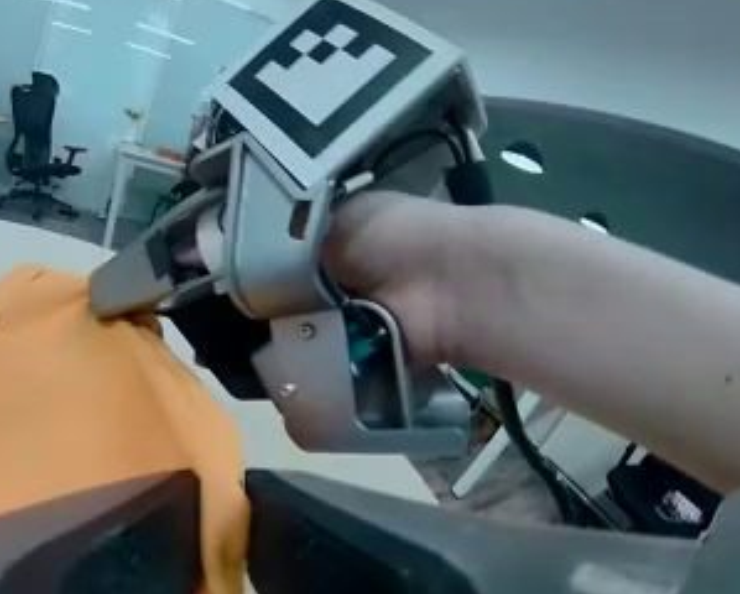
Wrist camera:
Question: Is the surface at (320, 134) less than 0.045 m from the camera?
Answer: Nope

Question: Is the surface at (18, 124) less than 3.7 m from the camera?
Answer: Yep

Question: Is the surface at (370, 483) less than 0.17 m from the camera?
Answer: Nope

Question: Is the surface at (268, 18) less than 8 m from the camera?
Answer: Yep

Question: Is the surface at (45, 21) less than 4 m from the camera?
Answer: Yep

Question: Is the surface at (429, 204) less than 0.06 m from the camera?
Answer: Nope

